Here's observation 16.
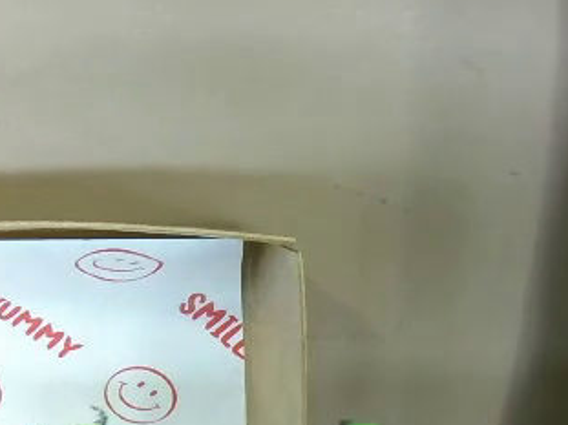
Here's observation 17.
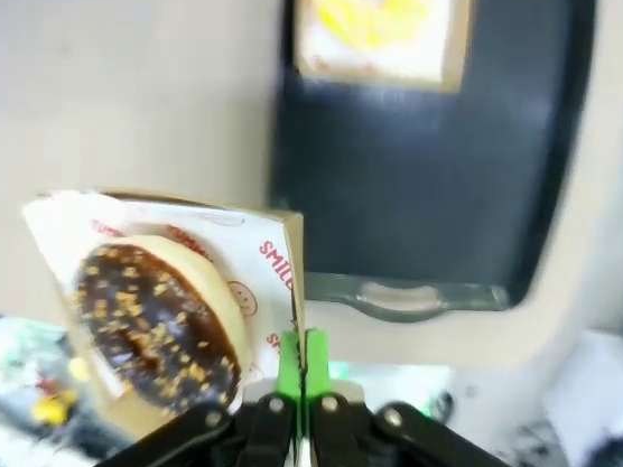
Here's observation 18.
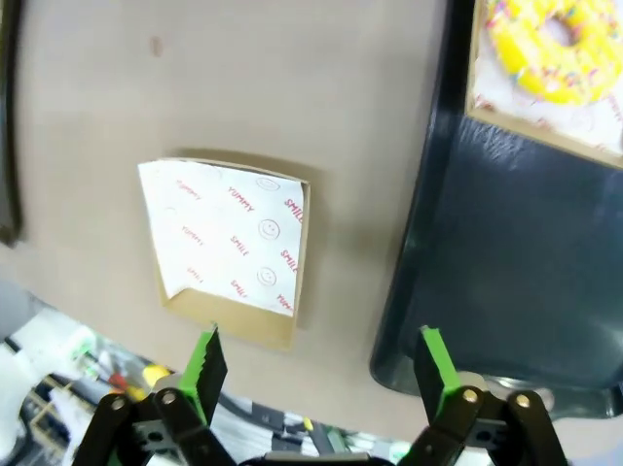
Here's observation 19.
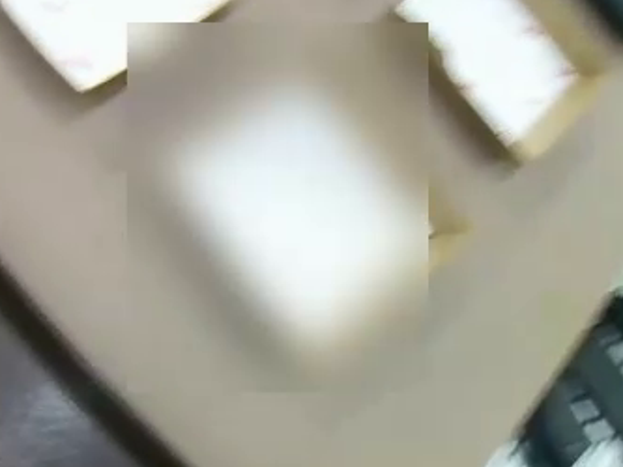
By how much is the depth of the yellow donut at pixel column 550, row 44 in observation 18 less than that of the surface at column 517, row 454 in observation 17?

1817 mm

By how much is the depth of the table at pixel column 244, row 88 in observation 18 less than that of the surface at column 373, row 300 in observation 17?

183 mm

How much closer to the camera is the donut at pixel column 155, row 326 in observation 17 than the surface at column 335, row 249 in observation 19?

268 mm

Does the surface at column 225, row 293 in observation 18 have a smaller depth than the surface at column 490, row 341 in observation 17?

yep

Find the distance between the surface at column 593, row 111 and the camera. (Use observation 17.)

338 mm

